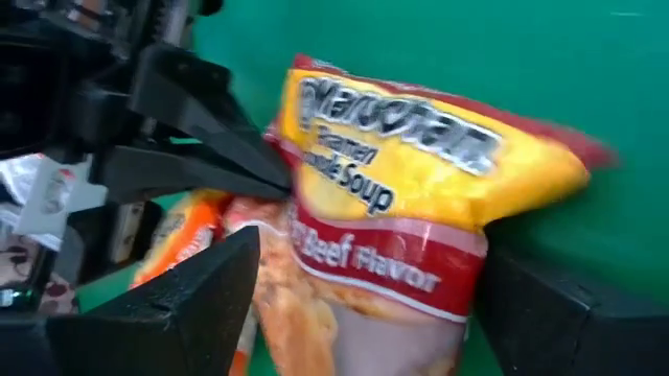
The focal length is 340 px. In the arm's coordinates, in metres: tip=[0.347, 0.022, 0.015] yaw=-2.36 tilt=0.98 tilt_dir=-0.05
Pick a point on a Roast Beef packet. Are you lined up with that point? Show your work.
Roast Beef packet: at (398, 198)
Where the gripper would land if it went straight down: (365, 245)
Gap right in the image ≈ 0.021 m
Gap up in the image ≈ 0.009 m
Image right, in the arm's axes = (cos(yaw), sin(yaw)) = (cos(-2.36), sin(-2.36)) = (-0.710, -0.704)
Image up, in the arm's axes = (-sin(yaw), cos(yaw)) = (0.704, -0.710)
Move = gap right · image right + gap up · image up = 0.021 · (-0.710, -0.704) + 0.009 · (0.704, -0.710) = (-0.009, -0.021) m
Goal = tip + move = (0.347, 0.022) + (-0.009, -0.021) = (0.338, 0.001) m
Length of the move = √((-0.009)² + (-0.021)²) = 0.023 m
Lined up (within 0.02 m)? 0.023 ≥ 0.02, so no
